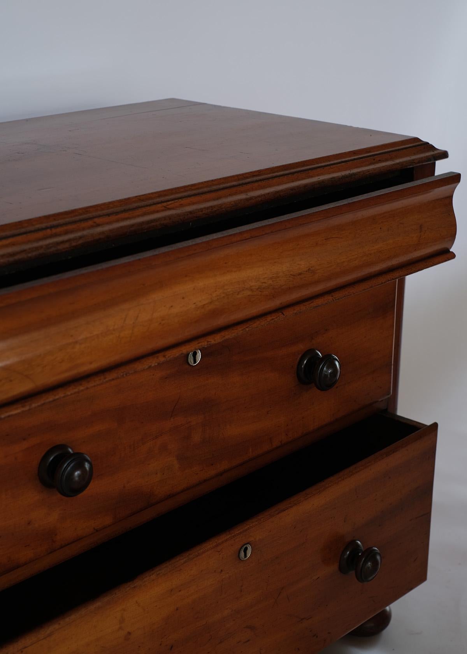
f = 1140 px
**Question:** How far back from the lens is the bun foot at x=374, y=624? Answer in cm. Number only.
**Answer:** 185.4

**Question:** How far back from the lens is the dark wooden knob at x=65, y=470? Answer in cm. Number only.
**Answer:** 127.4

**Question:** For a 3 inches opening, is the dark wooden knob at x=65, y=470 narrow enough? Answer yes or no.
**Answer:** yes

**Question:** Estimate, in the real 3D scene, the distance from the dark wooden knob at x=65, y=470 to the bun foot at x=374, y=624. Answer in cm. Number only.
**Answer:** 78.3

